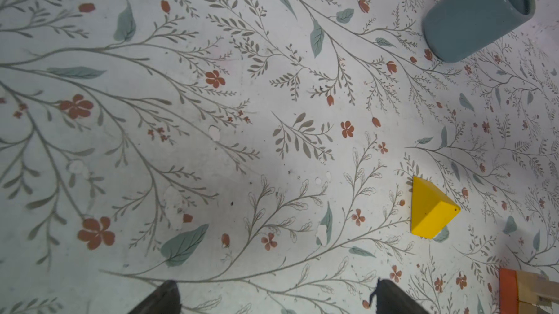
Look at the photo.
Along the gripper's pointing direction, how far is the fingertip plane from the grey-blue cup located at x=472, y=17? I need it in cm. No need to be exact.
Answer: 21 cm.
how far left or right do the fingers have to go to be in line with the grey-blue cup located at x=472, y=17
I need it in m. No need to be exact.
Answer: Right by 0.21 m.
